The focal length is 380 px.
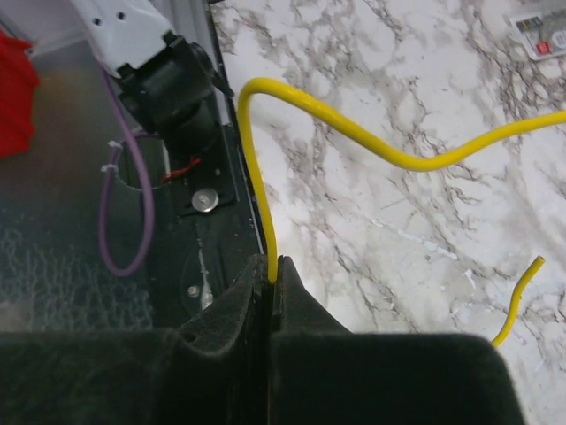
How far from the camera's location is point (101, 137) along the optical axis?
0.50 m

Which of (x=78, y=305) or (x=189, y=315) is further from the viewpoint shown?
(x=78, y=305)

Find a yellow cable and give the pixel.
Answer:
(353, 133)

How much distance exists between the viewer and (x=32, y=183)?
48.8 centimetres

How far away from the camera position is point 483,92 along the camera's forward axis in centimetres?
43.0

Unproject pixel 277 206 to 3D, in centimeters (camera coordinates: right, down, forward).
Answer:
(-0.6, -0.6, 41.7)

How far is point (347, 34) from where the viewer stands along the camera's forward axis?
1.649 ft

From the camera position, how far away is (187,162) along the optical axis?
45.0cm

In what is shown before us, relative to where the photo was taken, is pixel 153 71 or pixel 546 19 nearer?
pixel 153 71

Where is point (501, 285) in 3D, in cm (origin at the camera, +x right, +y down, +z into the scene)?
(19.9, 6.6, 34.3)

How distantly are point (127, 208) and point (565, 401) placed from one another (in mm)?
459

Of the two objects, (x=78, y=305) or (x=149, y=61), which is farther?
(x=78, y=305)

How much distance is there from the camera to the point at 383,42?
485mm

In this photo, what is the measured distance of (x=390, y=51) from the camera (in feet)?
1.57

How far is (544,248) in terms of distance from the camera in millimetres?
350

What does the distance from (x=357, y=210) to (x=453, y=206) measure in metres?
0.10

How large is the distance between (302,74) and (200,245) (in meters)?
0.25

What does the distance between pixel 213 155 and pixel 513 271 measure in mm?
333
